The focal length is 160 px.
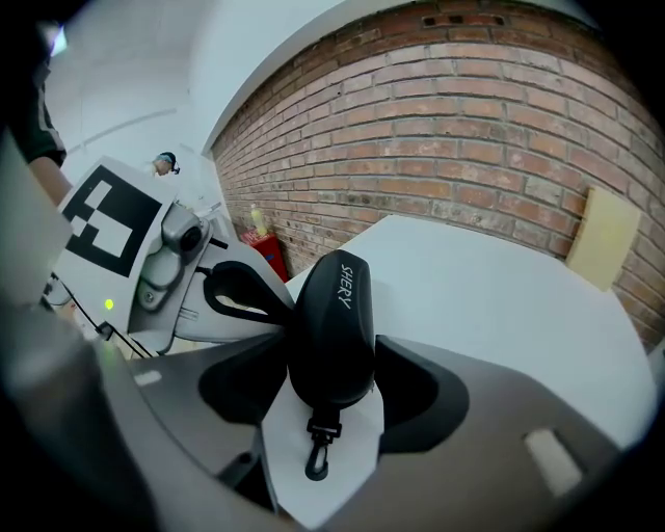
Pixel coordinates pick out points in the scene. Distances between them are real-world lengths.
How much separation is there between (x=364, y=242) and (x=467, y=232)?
0.305m

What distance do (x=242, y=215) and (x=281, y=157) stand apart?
1032 millimetres

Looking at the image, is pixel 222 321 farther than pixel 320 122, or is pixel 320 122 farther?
pixel 320 122

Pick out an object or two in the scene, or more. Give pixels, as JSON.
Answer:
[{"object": "clip", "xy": [316, 445]}]

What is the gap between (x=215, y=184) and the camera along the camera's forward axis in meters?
1.624

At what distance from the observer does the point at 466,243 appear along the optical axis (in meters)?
0.310

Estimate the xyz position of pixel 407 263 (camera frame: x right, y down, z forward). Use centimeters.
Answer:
(14.0, 0.5, 27.5)

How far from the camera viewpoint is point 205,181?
1525mm

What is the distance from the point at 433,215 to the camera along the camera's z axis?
422mm

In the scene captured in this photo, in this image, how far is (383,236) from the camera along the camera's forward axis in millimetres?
374

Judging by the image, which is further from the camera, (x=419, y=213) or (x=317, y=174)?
(x=317, y=174)

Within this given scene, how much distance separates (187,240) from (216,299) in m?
0.049

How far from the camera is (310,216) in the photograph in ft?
2.636

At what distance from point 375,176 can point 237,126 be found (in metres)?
1.191

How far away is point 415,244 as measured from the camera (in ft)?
1.074

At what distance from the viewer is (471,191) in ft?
1.050

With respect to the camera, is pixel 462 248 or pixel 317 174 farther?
pixel 317 174

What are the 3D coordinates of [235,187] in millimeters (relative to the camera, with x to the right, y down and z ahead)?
(-966, -728, 1330)
